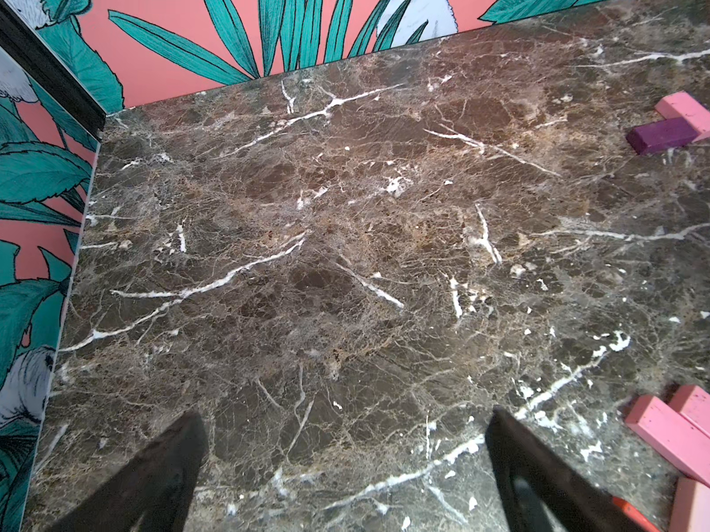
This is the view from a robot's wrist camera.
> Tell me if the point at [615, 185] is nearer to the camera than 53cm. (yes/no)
Yes
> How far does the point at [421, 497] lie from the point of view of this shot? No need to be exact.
Approx. 25cm
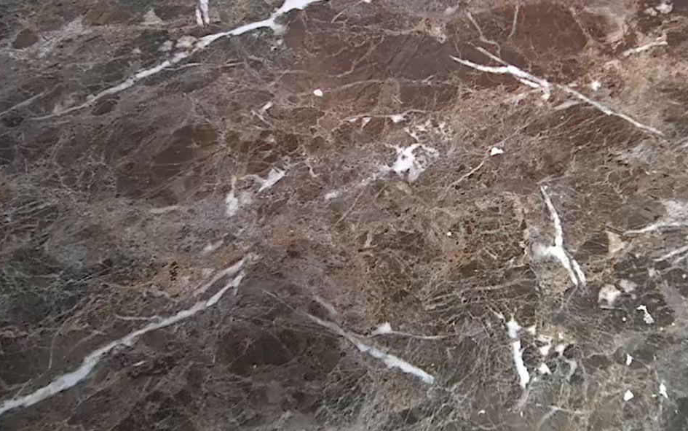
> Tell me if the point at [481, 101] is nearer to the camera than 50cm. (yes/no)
Yes
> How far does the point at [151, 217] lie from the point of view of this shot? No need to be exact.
Approx. 35cm
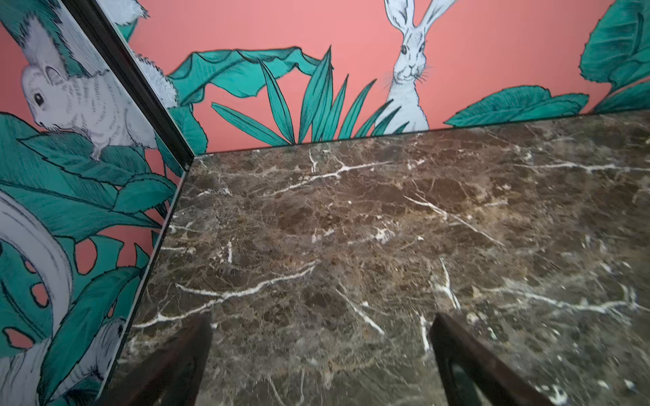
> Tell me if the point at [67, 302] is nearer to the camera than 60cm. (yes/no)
Yes
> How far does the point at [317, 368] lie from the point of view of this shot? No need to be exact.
Approx. 29cm
